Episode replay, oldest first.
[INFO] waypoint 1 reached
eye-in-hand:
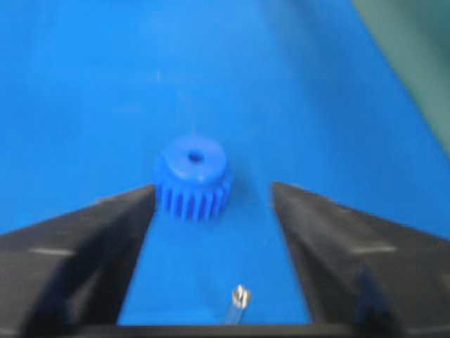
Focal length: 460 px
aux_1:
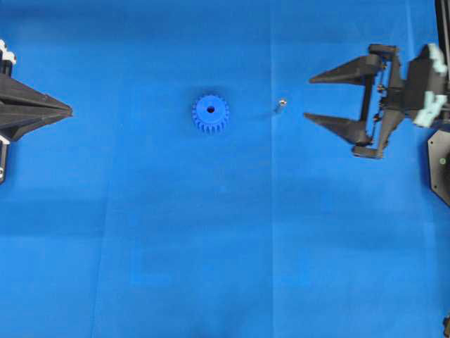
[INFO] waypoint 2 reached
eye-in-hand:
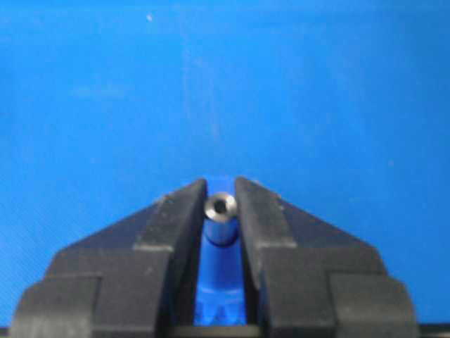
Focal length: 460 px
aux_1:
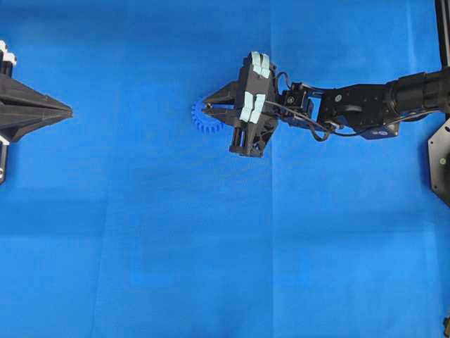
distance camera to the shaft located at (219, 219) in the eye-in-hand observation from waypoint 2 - 6.1 inches
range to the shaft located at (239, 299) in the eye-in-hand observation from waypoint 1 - 11.4 inches
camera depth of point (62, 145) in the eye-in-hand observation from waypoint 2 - 9.3 inches
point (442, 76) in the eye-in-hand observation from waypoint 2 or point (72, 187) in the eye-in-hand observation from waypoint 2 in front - Point (72, 187) in the eye-in-hand observation from waypoint 2
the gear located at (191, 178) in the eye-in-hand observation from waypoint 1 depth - 13.4 inches
